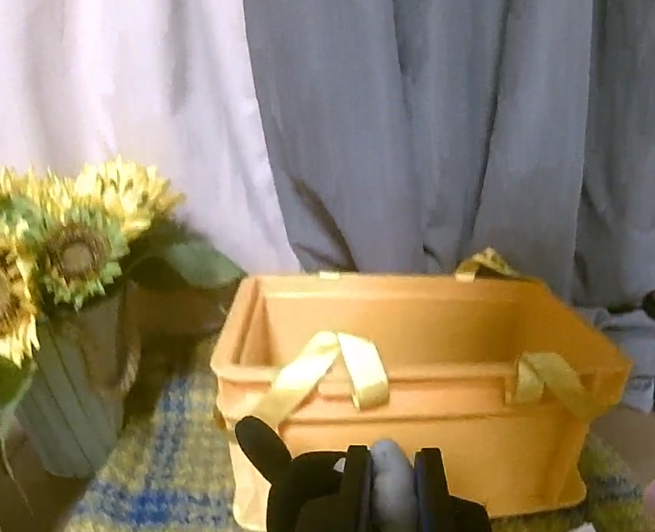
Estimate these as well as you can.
Query: What's the depth to pixel (87,234), in metres?
Result: about 0.289m
Query: Which object, pixel (605,467) or pixel (155,522), has more distance to the camera?
Result: pixel (605,467)
Query: How far are pixel (297,109) and pixel (605,467) from each other, in metres?
Result: about 0.453m
Query: Out of pixel (65,456) and pixel (426,350), which is closer in?
Result: pixel (65,456)
Query: Could you estimate how far pixel (626,14) is from the camera, in metres?
Result: about 0.383m
Query: distance camera pixel (297,109)
Measure in metres.
Result: about 0.442m
Query: Tell me the distance between pixel (155,522) and pixel (626,14). Measure in metres.
Result: about 0.656m
Query: How far is it from pixel (87,234) over to pixel (426,350), in metres?
Result: about 0.324m
